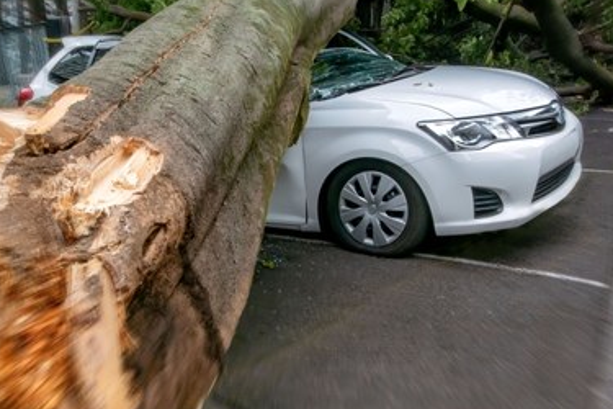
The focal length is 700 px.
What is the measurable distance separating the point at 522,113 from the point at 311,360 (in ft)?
7.34

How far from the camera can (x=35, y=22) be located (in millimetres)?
4688

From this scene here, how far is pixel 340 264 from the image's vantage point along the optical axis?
4.48 metres

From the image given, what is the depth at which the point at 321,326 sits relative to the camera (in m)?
3.61

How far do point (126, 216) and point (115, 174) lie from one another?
0.87ft

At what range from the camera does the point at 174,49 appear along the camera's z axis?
3.08 m

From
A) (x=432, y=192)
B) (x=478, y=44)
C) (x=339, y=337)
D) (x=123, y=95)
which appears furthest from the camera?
(x=478, y=44)

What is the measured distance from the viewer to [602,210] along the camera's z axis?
205 inches

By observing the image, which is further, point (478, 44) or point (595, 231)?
point (478, 44)

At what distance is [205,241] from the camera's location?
8.84 feet

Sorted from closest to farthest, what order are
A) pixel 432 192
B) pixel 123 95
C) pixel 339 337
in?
pixel 123 95 → pixel 339 337 → pixel 432 192

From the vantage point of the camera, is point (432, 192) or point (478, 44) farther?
point (478, 44)

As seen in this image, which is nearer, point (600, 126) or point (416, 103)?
point (416, 103)

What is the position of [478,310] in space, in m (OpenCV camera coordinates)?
(0.90, 0.55, 3.70)

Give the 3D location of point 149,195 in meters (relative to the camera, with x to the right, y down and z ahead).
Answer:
(-0.48, -0.03, 2.13)

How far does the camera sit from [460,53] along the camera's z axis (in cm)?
1199

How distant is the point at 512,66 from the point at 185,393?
10.2m

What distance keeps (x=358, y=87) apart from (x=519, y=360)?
8.15ft

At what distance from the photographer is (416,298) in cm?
389

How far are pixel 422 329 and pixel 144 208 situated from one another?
1872mm

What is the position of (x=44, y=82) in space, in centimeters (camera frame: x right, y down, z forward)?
(-225, -105, 593)

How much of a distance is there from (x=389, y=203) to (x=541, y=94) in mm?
1406

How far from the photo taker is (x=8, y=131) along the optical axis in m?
2.24
